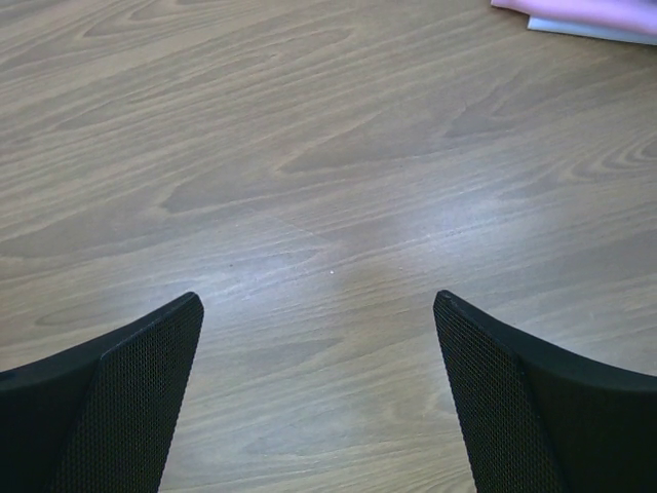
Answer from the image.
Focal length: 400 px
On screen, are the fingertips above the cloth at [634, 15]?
no
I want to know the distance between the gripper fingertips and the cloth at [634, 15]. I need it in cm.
around 29.7 cm
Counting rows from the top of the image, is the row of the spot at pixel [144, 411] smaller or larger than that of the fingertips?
larger
